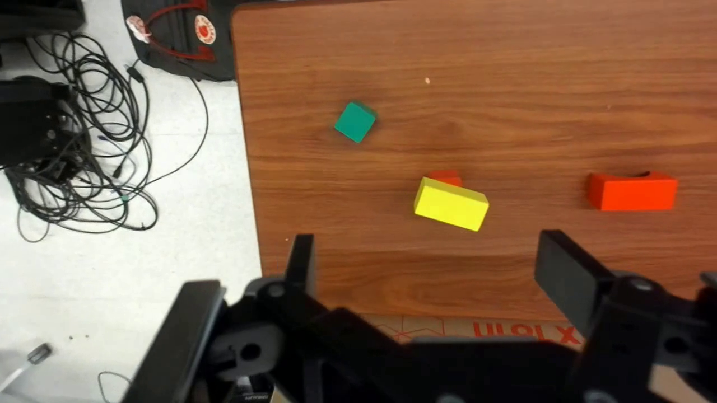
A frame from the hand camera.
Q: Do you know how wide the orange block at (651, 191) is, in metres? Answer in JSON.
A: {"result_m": 0.032}
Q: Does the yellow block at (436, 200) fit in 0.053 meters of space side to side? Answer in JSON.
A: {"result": true}
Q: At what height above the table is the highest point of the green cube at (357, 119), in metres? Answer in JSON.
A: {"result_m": 0.030}
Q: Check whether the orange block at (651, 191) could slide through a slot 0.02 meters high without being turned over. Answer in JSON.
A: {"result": false}
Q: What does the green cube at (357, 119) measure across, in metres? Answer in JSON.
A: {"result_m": 0.029}
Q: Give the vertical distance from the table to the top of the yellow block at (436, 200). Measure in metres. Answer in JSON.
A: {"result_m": 0.068}
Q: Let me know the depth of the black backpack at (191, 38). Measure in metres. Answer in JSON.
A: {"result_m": 1.057}
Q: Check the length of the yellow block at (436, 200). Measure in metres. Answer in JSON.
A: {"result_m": 0.063}
